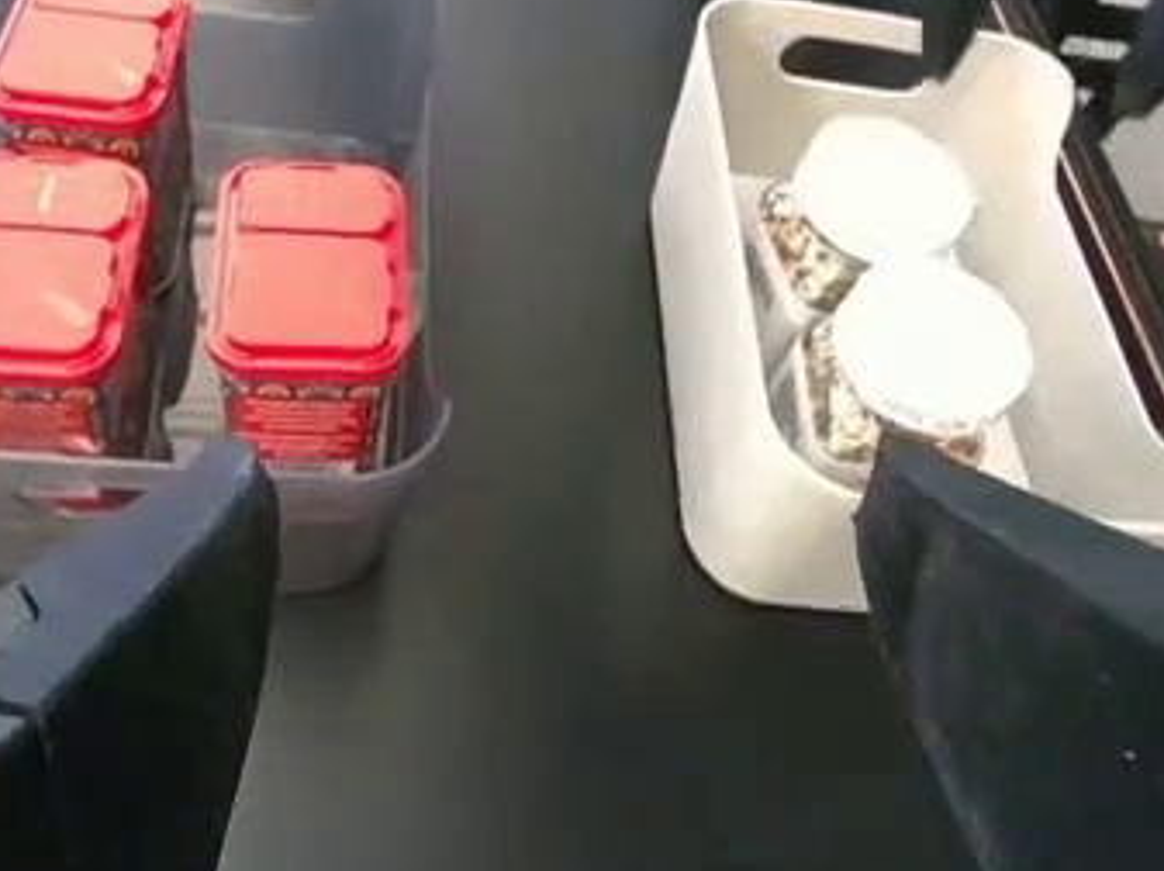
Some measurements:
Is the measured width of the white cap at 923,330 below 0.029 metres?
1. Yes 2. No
2. No
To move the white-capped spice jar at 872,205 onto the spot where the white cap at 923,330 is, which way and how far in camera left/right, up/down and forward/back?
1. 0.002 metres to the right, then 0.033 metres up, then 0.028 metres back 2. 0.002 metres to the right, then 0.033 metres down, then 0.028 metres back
2. 0.002 metres to the right, then 0.033 metres down, then 0.028 metres back
